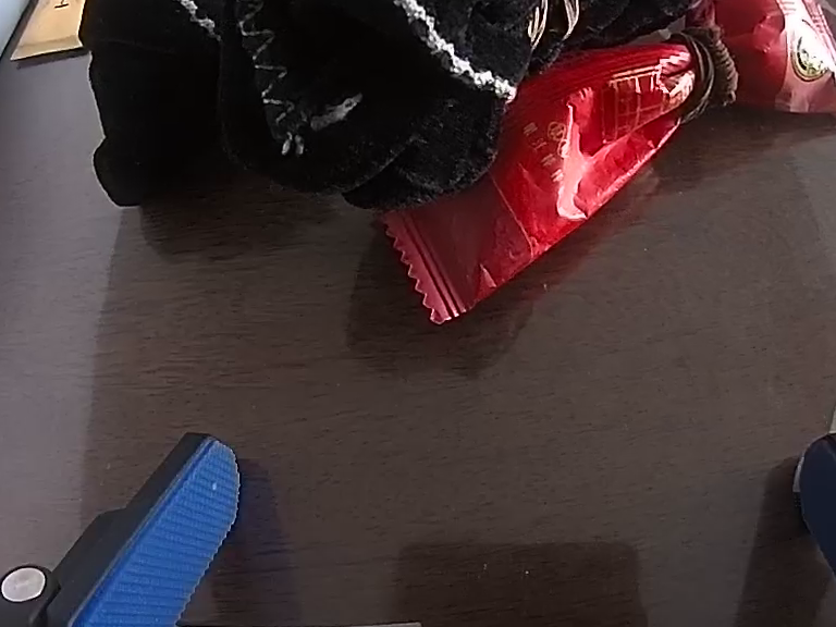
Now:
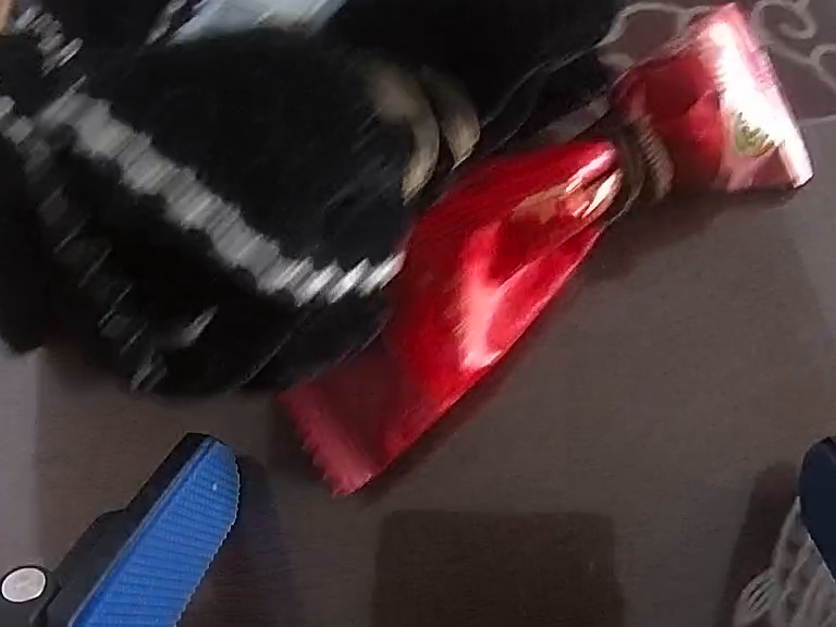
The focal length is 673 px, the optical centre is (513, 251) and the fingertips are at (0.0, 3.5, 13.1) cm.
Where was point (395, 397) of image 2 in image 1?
[491, 237]
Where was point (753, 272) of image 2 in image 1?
[807, 186]
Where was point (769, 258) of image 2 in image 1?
[821, 176]
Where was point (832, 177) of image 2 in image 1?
out of view
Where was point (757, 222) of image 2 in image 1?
[810, 145]
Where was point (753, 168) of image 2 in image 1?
[811, 91]
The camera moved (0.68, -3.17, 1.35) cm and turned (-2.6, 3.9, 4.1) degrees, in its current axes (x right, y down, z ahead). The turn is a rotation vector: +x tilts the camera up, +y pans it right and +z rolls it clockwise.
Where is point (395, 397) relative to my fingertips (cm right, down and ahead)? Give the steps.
In image 1: (491, 237)
Lens distortion: small
Without the rotation = (491, 237) rotated by (2.6, -3.9, -4.1) degrees = (443, 210)
Disparity in y = 210 - 397 = -187 px
Pixels from centre = 210 - 251 = -41 px
Depth = (focal length · move down - pixels from centre · move ahead) / disparity = (673 · (-3.17) - (-41) · 1.35) / (-187) = (-2133.41 - (-55.35)) / (-187) = -2078.06 / (-187) = 11.1 cm
Right of the camera = (x - centre x) · depth / focal length = (395 - 513) · 11.1 / 673 = -1.9 cm
Down from the camera = (y - centre y) · depth / focal length = (397 - 251) · 11.1 / 673 = 2.4 cm
From the fingertips = (right, down, depth) - fingertips = (-1.9, 2.4, 11.1) - (0.0, 3.5, 13.1) = (-1.9, -1.1, -2.0) cm
Between the fingers? maybe
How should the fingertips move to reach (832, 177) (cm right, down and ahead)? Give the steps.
In image 1: out of view, so can't triangulate
Depth ≈ 14.9 cm
Right of the camera ≈ 7.7 cm
Down from the camera ≈ -1.8 cm
From the fingertips = (right, down, depth) - fingertips = (7.7, -1.8, 14.9) - (0.0, 3.5, 13.1) = (7.7, -5.3, 1.8) cm
Between the fingers? no
